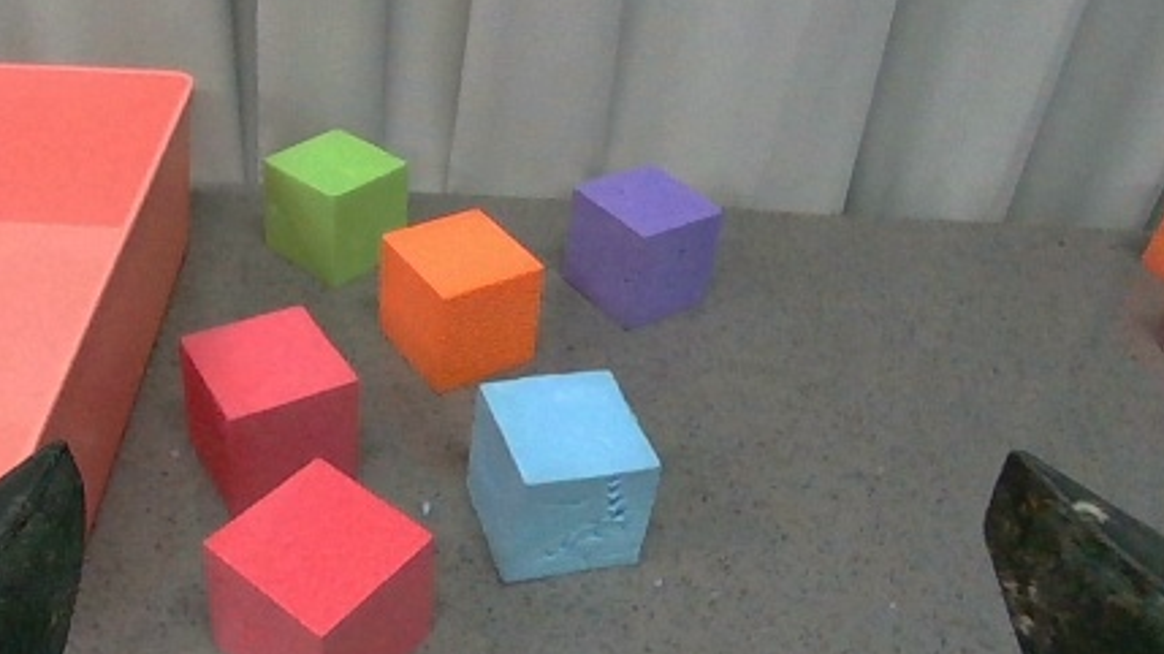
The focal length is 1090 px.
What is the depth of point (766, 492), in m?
0.505
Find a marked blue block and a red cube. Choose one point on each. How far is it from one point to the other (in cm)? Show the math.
Marked blue block: at (563, 478), depth ≈ 42.1 cm
Red cube: at (321, 587), depth ≈ 37.1 cm
Gap across the image ≈ 9.3 cm
Depth gap = 42.1 - 37.1 = 5.0 cm
Straight-line distance = √(gap across the image² + depth gap²) = √(9.3² + 5.0²) = 10.6 cm
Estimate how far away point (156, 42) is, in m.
0.672
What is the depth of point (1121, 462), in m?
0.538
